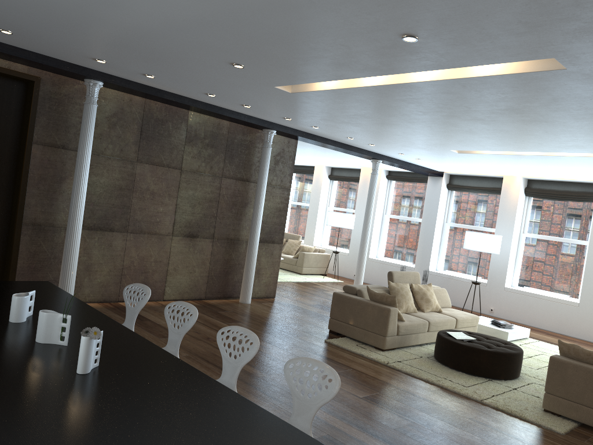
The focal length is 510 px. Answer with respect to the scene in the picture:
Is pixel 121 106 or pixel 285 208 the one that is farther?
pixel 285 208

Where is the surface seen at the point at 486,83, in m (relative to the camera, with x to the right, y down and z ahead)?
(1.65, -1.21, 4.46)

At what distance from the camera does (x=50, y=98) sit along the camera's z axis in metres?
6.34

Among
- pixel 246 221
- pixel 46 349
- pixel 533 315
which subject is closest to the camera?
pixel 46 349

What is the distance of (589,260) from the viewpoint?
970cm

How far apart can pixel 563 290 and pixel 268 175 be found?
6.38 m

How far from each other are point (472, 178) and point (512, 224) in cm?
156

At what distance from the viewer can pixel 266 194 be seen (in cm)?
892

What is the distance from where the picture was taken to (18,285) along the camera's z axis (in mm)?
4210

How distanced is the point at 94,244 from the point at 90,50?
2710mm

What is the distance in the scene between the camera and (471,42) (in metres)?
3.55

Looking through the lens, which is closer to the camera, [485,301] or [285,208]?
[285,208]

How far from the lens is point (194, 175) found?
7.88 metres

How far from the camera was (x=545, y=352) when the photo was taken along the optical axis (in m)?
8.05

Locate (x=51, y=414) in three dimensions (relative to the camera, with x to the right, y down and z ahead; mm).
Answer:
(-983, 771, 2063)

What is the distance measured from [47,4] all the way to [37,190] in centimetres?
293

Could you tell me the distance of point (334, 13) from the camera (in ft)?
11.1

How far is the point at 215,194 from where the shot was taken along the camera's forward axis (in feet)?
26.9

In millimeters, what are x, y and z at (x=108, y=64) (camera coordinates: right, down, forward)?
(-2130, -1795, 5821)

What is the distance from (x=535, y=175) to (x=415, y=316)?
4553 millimetres

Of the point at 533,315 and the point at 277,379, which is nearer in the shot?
the point at 277,379

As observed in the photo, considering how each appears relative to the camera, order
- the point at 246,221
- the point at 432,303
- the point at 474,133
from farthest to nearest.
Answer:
the point at 246,221 → the point at 432,303 → the point at 474,133

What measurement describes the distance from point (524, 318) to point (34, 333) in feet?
32.0
